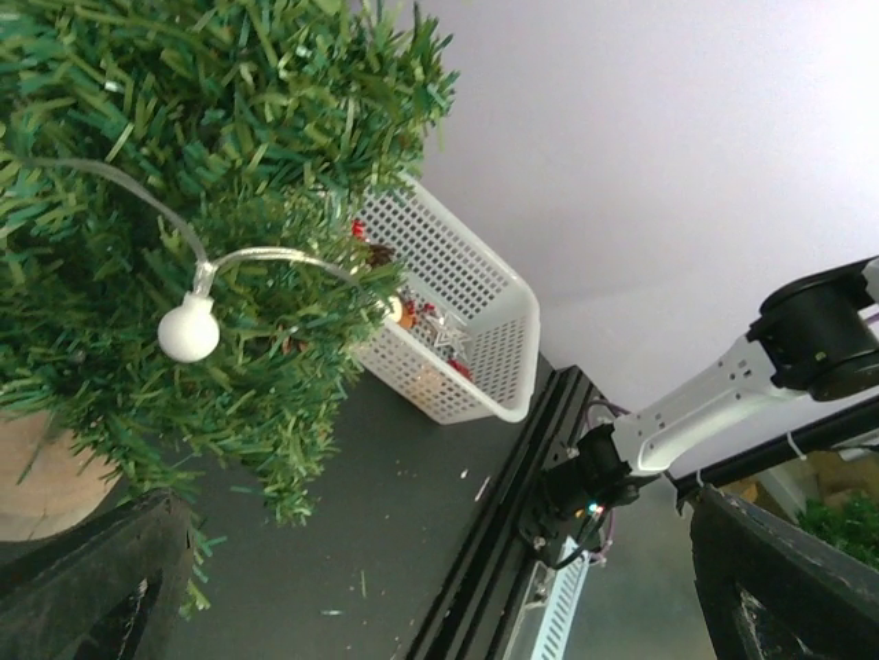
Aiming the tool tip at the white bulb at <187, 329> without moving forward requires 7.0 cm to the left and 1.0 cm up.
The remaining forward travel before the fingers are even with the white bulb at <187, 329> is 5.8 cm.
